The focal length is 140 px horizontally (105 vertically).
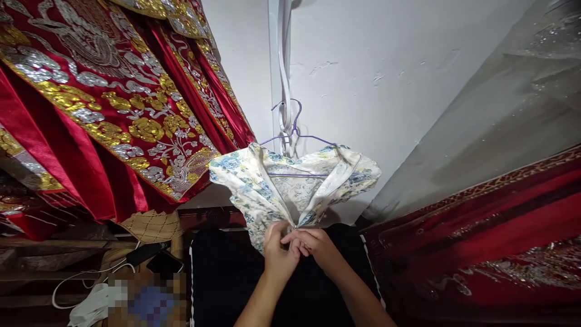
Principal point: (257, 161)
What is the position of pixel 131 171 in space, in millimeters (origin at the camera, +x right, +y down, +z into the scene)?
(-209, 23, 235)

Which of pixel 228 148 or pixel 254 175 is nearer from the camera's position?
pixel 254 175

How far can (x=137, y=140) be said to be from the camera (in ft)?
0.697

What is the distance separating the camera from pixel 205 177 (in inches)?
15.11

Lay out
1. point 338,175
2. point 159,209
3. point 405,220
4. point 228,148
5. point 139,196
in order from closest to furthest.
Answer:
point 139,196, point 338,175, point 159,209, point 228,148, point 405,220

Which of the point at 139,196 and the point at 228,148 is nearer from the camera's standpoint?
the point at 139,196

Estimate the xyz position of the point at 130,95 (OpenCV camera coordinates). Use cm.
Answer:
(-17.8, -12.1, 19.8)

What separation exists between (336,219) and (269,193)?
81.1cm

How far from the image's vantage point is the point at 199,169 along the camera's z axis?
34.6cm

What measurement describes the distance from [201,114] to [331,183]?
1.205 ft

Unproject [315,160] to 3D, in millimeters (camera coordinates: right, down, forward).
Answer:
(140, -2, 348)

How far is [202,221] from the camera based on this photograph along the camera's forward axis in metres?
1.201

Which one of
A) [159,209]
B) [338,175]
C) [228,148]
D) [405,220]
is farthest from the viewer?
[405,220]

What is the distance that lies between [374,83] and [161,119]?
1.570 feet

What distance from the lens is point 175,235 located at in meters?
0.483

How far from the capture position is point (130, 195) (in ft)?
0.793

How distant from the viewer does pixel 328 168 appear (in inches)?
14.07

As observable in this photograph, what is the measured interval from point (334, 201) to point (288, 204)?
0.120m

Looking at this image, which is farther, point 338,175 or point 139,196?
point 338,175

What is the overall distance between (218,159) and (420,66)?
1.740 ft

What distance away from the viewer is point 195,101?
1.070 feet

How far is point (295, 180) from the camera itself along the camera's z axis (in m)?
0.382

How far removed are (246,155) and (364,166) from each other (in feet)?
0.895
